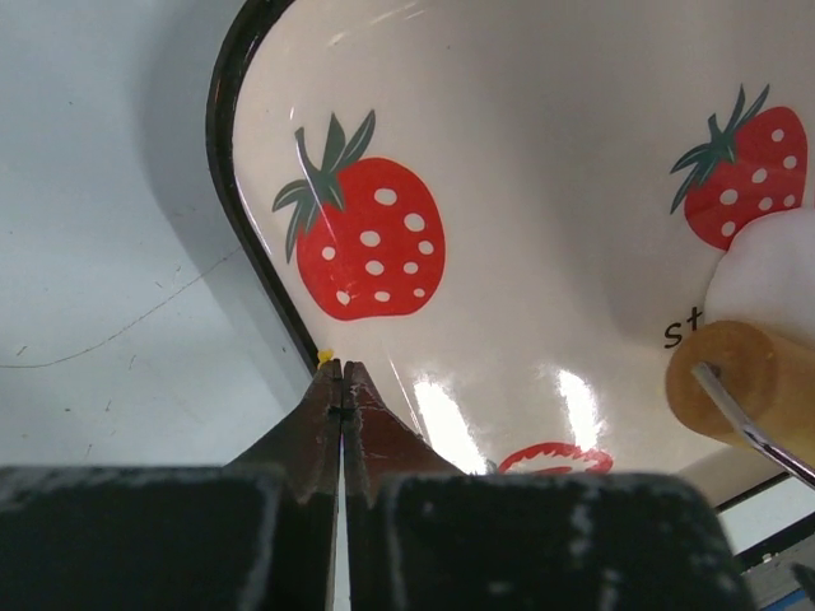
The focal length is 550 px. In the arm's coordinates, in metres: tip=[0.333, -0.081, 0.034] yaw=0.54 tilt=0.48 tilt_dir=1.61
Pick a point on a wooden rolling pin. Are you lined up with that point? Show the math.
Wooden rolling pin: at (813, 401)
Going straight down, the gripper lands at: (328, 340)
Error right in the image ≈ 0.132 m
Error up in the image ≈ -0.013 m
Image right, in the arm's axes = (cos(yaw), sin(yaw)) = (cos(0.54), sin(0.54)) = (0.858, 0.514)
Image up, in the arm's axes = (-sin(yaw), cos(yaw)) = (-0.514, 0.858)
Move = error right × image right + error up × image up = 0.132 × (0.858, 0.514) + (-0.013) × (-0.514, 0.858) = (0.120, 0.057) m
New position = tip + move = (0.333, -0.081) + (0.120, 0.057) = (0.453, -0.024) m
Length of the move = √(0.120² + 0.057²) = 0.133 m
Lined up (within 0.02 m)? 0.133 ≥ 0.02, so no
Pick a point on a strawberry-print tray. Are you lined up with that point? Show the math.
Strawberry-print tray: at (502, 162)
Going straight down, the gripper lands at: (328, 340)
Error right in the image ≈ 0.049 m
Error up in the image ≈ 0.051 m
Image right, in the arm's axes = (cos(yaw), sin(yaw)) = (cos(0.54), sin(0.54)) = (0.858, 0.514)
Image up, in the arm's axes = (-sin(yaw), cos(yaw)) = (-0.514, 0.858)
Move = error right × image right + error up × image up = 0.049 × (0.858, 0.514) + 0.051 × (-0.514, 0.858) = (0.016, 0.069) m
New position = tip + move = (0.333, -0.081) + (0.016, 0.069) = (0.349, -0.012) m
Length of the move = √(0.016² + 0.069²) = 0.071 m
Lined up (within 0.02 m)? 0.071 ≥ 0.02, so no
